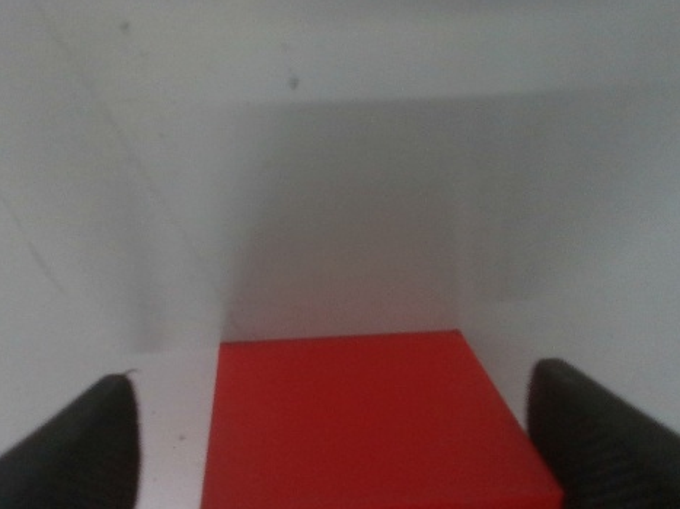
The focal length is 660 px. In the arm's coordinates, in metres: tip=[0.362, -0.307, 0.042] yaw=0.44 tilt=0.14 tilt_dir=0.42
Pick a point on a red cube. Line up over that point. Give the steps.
Red cube: pixel (372, 423)
Going straight down, the gripper lands at: (334, 419)
Gap right in the image ~ 0.005 m
Gap up in the image ~ 0.002 m
Image right, in the arm's axes = (cos(yaw), sin(yaw)) = (cos(0.44), sin(0.44)) = (0.905, 0.426)
Image up, in the arm's axes = (-sin(yaw), cos(yaw)) = (-0.426, 0.905)
Move = gap right * image right + gap up * image up = 0.005 * (0.905, 0.426) + 0.002 * (-0.426, 0.905) = (0.004, 0.004) m
Goal = tip + move = (0.362, -0.307) + (0.004, 0.004) = (0.366, -0.303) m
Distance to move = sqrt(0.004**2 + 0.004**2) = 0.006 m
Lined up before moving (within 0.02 m)? 0.006 < 0.02, so yes
